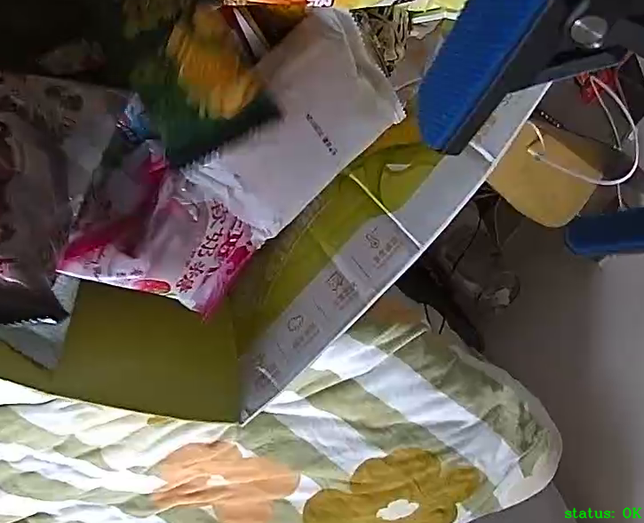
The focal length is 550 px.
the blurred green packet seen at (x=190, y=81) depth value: 201 millimeters.
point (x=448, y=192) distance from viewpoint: 286 millimeters.
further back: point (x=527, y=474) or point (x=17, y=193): Point (x=527, y=474).
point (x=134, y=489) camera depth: 828 millimeters.
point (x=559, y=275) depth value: 1271 millimeters.
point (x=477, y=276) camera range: 1242 millimeters.
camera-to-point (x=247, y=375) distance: 330 millimeters.
